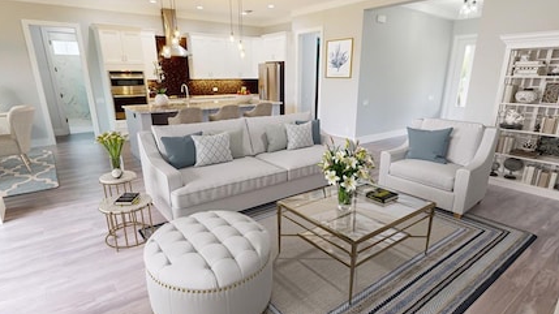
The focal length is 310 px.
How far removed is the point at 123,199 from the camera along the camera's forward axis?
8.51 feet

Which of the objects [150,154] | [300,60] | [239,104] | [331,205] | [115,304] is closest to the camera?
[115,304]

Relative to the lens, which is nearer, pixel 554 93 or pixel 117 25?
pixel 554 93

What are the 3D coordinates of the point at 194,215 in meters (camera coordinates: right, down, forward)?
(-0.60, 0.42, 2.22)

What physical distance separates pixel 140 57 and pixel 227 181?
17.1ft

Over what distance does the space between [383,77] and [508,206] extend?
361 cm

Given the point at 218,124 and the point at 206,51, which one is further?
the point at 206,51

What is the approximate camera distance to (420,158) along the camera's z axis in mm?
3579

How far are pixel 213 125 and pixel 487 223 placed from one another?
3029mm

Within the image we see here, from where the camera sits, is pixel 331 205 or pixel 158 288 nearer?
pixel 158 288

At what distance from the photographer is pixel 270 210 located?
3.33m

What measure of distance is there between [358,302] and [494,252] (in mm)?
1397

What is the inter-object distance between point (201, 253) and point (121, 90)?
617cm

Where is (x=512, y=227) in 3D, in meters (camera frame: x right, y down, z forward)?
(2.28, 0.69, 2.95)

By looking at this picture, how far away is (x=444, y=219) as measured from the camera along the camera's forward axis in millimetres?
3089

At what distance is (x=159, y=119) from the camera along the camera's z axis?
5.40m

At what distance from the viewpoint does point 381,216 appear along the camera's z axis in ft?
7.40

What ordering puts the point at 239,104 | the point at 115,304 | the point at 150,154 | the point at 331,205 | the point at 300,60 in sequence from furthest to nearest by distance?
the point at 300,60
the point at 239,104
the point at 150,154
the point at 331,205
the point at 115,304

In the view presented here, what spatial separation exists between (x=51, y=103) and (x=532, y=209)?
30.2 ft

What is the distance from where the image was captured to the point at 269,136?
12.5 ft

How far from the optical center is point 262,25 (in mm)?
8785

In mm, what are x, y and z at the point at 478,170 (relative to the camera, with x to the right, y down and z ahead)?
(2022, 139, 3098)

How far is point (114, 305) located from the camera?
200cm
